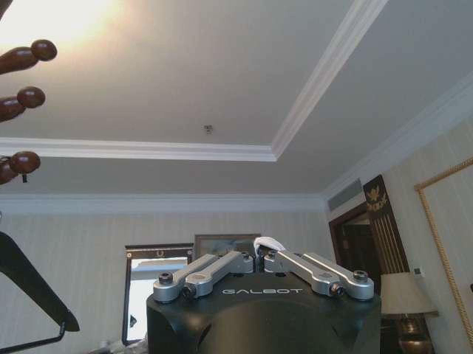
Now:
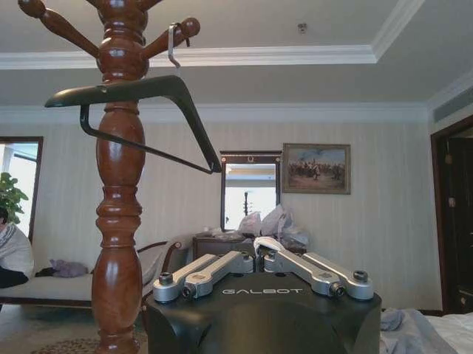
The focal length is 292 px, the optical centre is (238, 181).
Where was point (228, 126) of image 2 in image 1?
[135, 218]
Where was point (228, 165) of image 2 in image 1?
[134, 261]
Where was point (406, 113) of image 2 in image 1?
[306, 203]
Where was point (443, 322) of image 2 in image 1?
out of view
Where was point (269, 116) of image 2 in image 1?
[180, 207]
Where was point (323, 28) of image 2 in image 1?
[227, 130]
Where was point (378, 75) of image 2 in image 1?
[279, 171]
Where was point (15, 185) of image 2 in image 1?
out of view
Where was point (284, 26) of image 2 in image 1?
[190, 127]
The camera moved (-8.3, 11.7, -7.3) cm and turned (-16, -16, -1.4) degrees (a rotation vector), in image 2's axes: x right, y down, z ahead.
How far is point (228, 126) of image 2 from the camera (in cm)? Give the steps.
Match in image 1: (135, 218)
Lens distortion: small
Corrected for the turn = (135, 218) rotated by (16, 16, 1.4) degrees = (221, 134)
Shift in y = 134 − 126 = 8 px, too small to triangulate
Estimated depth ≈ 364.7 cm
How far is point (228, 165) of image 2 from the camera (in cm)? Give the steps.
Match in image 1: (134, 261)
Lens distortion: small
Corrected for the turn = (134, 261) rotated by (16, 16, 1.4) degrees = (221, 174)
Shift in y = 174 − 165 = 9 px, too small to triangulate
Estimated depth ≈ 354.0 cm
